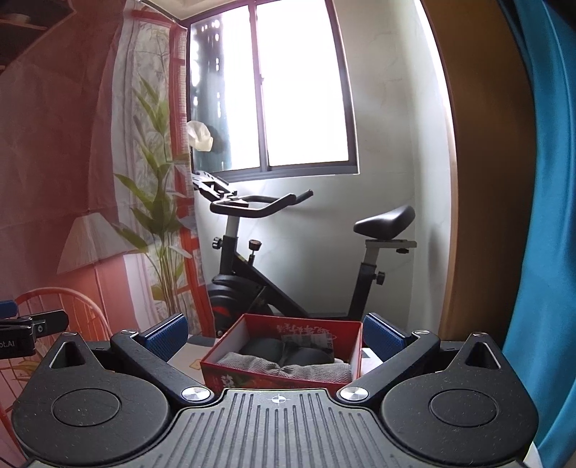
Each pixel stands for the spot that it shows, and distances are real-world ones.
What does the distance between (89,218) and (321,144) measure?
46.71 inches

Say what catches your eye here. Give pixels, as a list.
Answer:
- red box [355,337]

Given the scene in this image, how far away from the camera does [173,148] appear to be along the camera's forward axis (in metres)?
0.861

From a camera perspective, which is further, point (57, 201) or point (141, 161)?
point (141, 161)

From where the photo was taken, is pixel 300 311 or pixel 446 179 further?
pixel 300 311

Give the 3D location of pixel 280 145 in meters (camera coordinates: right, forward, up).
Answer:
(-0.041, 1.456, 0.500)

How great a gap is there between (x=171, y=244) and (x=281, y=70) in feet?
3.836

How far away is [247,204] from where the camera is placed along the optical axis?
3.015 feet

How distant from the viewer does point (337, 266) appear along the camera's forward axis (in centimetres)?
132.4

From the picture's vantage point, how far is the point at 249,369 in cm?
50.1

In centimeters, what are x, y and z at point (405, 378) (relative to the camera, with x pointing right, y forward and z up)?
(3.4, 6.4, -4.0)

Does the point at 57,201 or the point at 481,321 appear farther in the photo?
the point at 481,321

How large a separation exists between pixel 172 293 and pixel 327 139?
1086 millimetres

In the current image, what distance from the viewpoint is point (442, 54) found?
1.676ft

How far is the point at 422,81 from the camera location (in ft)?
2.560

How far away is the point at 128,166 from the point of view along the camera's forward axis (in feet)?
2.149

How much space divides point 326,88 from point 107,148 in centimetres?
117.7

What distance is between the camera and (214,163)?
5.207ft
